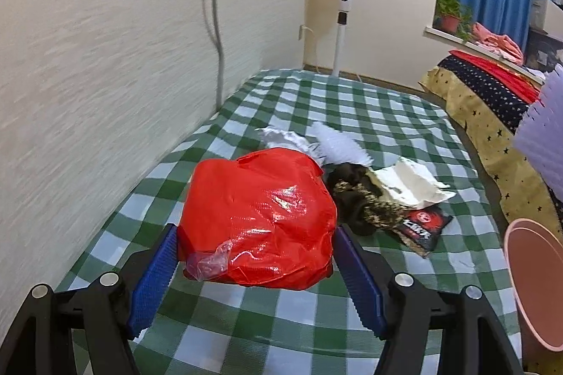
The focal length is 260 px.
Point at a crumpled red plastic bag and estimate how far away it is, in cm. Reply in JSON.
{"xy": [258, 219], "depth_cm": 10.2}
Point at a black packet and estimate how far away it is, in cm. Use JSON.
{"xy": [424, 227], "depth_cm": 25.1}
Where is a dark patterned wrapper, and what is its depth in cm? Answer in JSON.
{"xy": [368, 206], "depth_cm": 24.9}
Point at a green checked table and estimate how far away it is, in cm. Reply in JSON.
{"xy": [241, 342], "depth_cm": 15.7}
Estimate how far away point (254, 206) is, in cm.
10.6
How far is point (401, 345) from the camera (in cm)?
4.5
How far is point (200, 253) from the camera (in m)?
0.097
